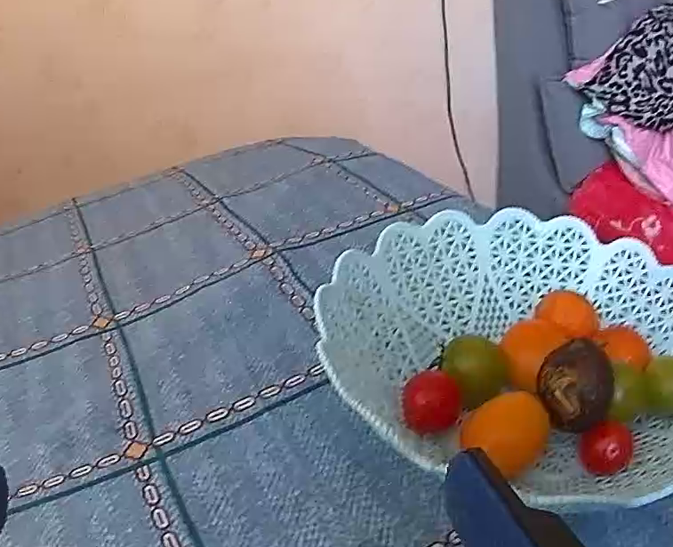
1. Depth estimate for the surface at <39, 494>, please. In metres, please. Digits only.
0.230
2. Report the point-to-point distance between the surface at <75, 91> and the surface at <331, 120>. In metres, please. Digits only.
0.640
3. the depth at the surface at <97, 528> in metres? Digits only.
0.215
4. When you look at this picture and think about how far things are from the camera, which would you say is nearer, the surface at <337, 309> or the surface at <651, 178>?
surface at <337, 309>
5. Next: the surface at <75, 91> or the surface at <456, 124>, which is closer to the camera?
surface at <75, 91>
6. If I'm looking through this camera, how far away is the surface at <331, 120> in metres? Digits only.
1.378
